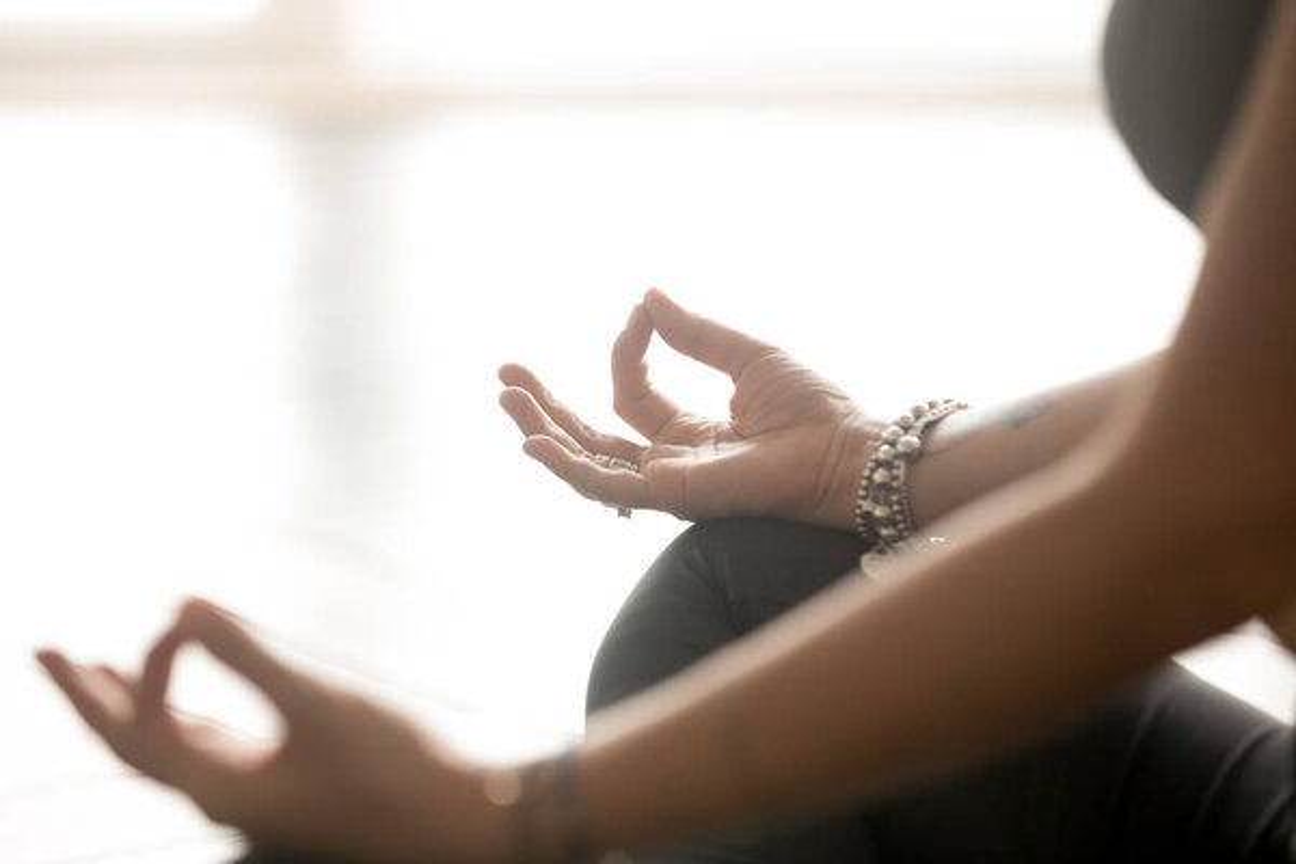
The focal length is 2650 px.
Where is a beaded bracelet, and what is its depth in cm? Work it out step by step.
Location: (891, 476)
Edge pixels: (869, 543), (925, 402)
Apparent size = sqrt((925 - 869)**2 + (543 - 402)**2) = 152 px
Physical size ~ 6.3 cm
Distance from the camera = focal length * physical size / apparent size = 2650 * 6.3 / 152 = 109.8 cm
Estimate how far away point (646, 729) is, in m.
0.84
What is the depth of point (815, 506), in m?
1.12
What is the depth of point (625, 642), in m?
1.08
